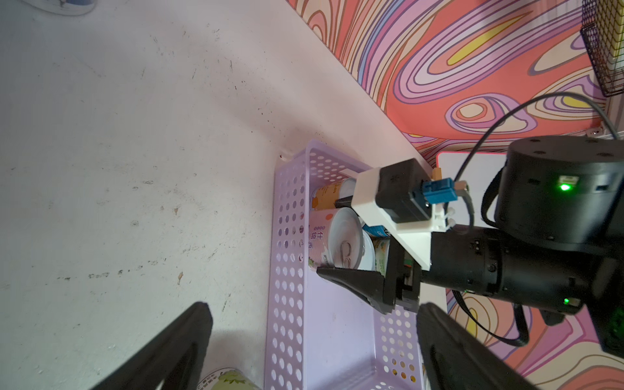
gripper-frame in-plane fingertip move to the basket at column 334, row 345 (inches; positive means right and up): (+1.3, -10.3)
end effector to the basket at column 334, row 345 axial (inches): 5.4
